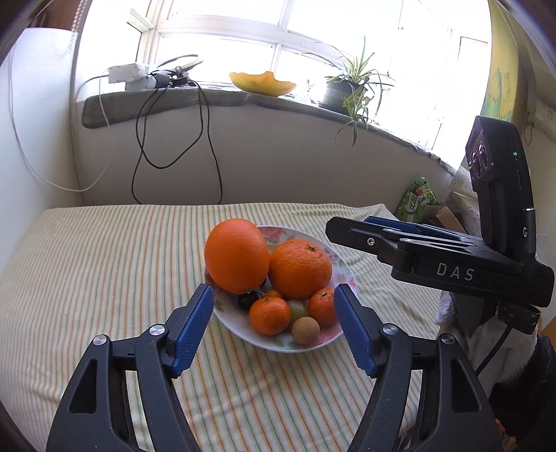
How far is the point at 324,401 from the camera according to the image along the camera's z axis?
14.7 centimetres

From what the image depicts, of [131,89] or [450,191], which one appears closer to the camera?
[131,89]

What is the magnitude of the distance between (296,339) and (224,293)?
8.4cm

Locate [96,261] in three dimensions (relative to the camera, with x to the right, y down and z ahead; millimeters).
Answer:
(-235, 40, 209)

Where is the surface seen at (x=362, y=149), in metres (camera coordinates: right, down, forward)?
(0.281, -0.259, 0.598)

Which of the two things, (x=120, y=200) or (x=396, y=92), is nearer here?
(x=120, y=200)

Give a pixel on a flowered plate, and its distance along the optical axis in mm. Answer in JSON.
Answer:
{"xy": [342, 269], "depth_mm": 259}

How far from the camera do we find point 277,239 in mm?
291

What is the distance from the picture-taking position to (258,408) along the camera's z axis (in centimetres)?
13.5

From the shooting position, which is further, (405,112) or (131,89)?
(405,112)

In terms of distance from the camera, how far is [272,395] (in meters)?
0.15

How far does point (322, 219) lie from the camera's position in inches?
15.57

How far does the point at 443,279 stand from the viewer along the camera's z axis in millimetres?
81

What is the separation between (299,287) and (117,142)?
1.651 feet

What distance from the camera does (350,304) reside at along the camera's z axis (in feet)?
0.29

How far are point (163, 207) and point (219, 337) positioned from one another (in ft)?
0.79

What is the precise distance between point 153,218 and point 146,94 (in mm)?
301

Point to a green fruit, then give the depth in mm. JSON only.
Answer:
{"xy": [298, 310], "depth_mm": 193}

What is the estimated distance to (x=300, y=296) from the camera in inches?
8.23
